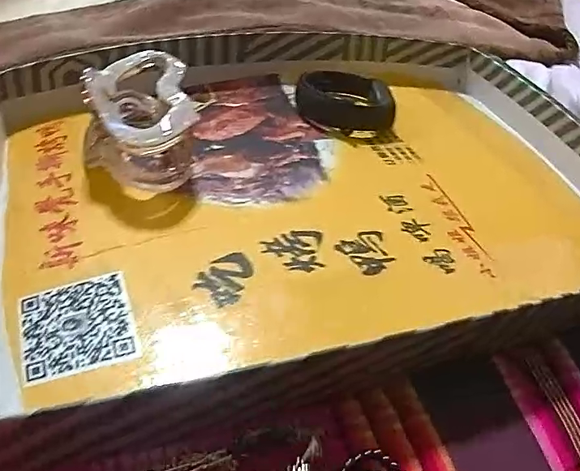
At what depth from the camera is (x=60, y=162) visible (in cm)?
22.7

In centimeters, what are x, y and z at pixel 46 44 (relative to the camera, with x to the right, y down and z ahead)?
(-24.8, -22.5, 47.1)

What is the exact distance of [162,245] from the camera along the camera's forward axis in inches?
7.29

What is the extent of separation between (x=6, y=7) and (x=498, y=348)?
77.3 cm

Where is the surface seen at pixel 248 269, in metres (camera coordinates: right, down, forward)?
(-0.015, 0.012, 0.180)

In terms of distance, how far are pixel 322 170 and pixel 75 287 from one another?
12.4cm

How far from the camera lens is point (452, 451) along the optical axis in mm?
137

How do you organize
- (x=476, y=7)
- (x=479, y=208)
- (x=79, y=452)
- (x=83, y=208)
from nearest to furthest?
(x=79, y=452) < (x=83, y=208) < (x=479, y=208) < (x=476, y=7)

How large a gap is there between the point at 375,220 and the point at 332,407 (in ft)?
0.303

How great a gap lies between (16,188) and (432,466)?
0.688 ft

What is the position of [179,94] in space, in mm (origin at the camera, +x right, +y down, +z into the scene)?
(-46, -64, 210)

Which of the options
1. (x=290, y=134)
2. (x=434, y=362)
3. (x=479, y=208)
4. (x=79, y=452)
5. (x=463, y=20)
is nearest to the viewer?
(x=79, y=452)

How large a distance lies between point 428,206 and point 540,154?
140 millimetres

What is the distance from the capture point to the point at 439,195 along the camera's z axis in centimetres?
23.6

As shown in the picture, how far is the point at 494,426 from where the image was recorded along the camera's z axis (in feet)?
0.481

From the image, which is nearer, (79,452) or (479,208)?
(79,452)

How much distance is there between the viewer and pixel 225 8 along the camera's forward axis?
642 mm

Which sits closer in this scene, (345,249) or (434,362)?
(434,362)

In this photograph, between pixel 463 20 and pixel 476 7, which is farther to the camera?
pixel 476 7

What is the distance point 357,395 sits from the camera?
0.480 ft

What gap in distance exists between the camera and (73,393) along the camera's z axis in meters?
0.134

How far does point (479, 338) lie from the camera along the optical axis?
149 mm

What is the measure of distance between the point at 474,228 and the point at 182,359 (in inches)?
5.78
